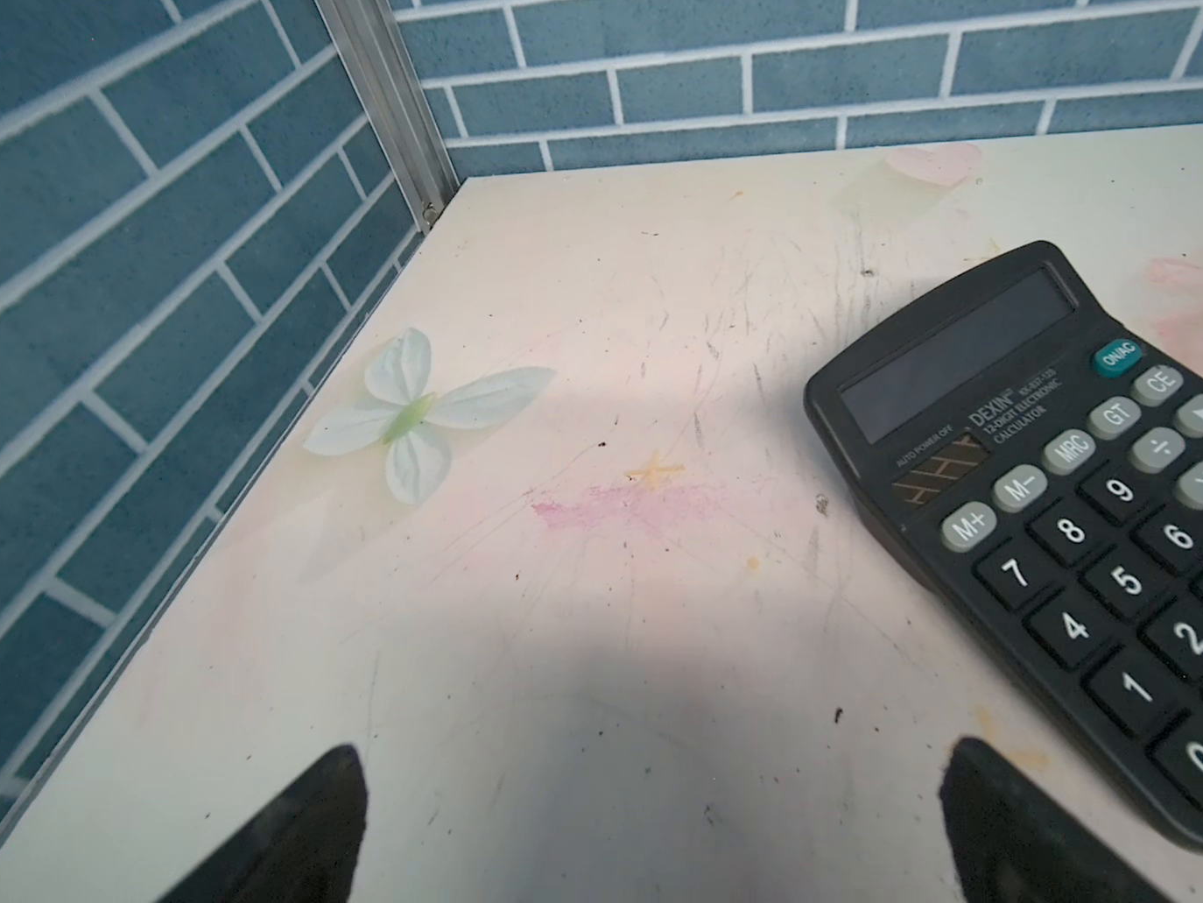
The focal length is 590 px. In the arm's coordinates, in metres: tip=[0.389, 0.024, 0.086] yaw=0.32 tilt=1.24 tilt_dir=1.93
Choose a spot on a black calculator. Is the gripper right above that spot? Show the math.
Black calculator: pixel (1135, 532)
Going straight down, the gripper lands at: (693, 851)
Gap right in the picture ≈ 0.130 m
Gap up in the picture ≈ 0.062 m
Picture right, in the arm's axes = (cos(yaw), sin(yaw)) = (cos(0.32), sin(0.32)) = (0.949, 0.315)
Picture up, in the arm's axes = (-sin(yaw), cos(yaw)) = (-0.315, 0.949)
Move = gap right * picture right + gap up * picture up = 0.130 * (0.949, 0.315) + 0.062 * (-0.315, 0.949) = (0.104, 0.100) m
Goal = tip + move = (0.389, 0.024) + (0.104, 0.100) = (0.493, 0.124) m
Distance to move = sqrt(0.104^2 + 0.100^2) = 0.144 m
Lined up (within 0.02 m)? 0.144 >= 0.02, so no
